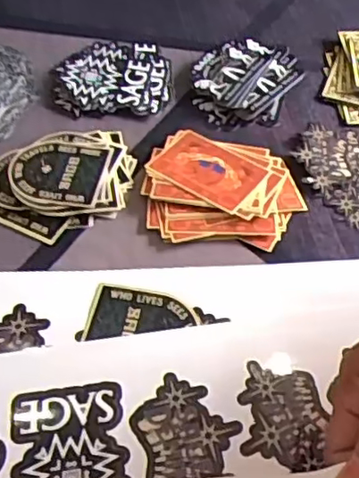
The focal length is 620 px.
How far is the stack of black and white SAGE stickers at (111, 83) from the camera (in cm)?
52.4
